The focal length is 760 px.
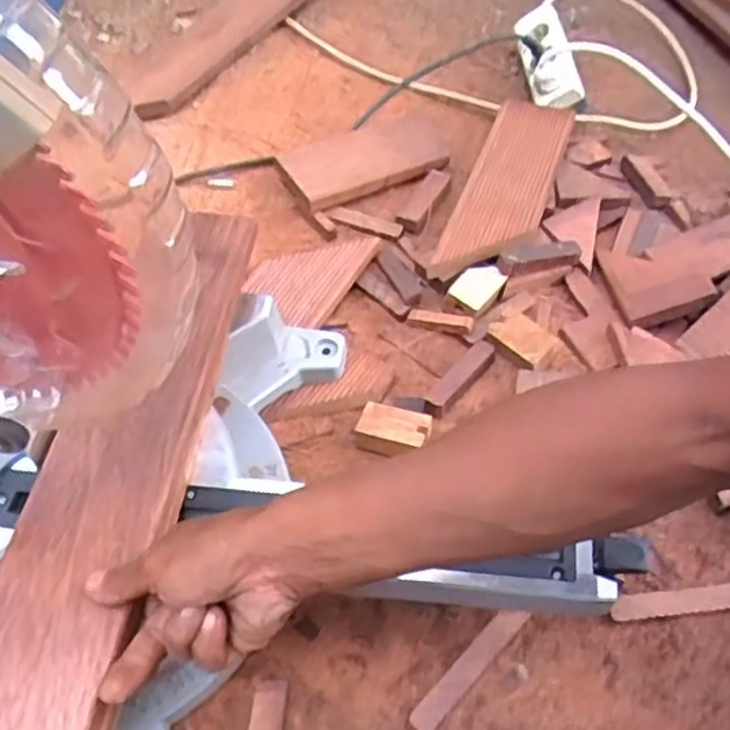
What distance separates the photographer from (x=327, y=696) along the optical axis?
54.1cm

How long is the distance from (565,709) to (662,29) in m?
0.871

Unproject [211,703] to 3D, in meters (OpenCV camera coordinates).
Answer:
(-0.107, 0.237, 0.536)

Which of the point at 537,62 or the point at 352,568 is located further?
the point at 537,62

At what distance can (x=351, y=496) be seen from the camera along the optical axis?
41.6cm

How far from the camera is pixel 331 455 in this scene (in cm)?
66.8

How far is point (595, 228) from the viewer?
2.634 ft

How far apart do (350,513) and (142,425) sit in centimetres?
20.5

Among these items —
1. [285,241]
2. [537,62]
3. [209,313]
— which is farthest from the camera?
[537,62]

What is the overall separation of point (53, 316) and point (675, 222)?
0.681m

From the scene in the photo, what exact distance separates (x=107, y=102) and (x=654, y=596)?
505mm

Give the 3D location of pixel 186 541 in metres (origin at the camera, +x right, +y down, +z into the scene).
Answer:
(-0.097, 0.097, 0.423)

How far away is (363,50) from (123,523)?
0.780m

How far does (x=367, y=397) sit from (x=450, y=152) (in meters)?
0.364

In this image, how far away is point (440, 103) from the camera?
96.2cm

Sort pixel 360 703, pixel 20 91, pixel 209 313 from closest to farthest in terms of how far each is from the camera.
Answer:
pixel 20 91 < pixel 360 703 < pixel 209 313

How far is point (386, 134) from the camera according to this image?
0.886m

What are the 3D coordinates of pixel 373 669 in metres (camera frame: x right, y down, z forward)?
(0.006, 0.225, 0.556)

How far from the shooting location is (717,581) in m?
0.578

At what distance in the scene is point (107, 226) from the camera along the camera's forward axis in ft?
1.023

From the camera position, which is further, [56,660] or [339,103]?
[339,103]

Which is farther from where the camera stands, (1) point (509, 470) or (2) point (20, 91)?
(1) point (509, 470)

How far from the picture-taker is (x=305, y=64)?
1.006 metres
